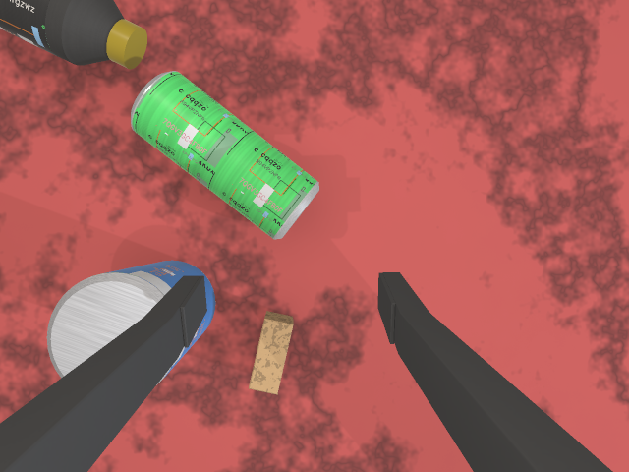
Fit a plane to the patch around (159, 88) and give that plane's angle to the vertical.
about 74°
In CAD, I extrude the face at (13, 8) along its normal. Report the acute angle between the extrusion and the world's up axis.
about 36°
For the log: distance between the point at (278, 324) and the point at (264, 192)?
about 9.5 cm
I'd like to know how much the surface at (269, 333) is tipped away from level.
about 0°
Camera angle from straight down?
about 3°
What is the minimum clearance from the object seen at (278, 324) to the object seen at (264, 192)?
about 5.7 cm
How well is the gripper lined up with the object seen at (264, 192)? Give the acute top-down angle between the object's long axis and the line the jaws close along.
about 39°
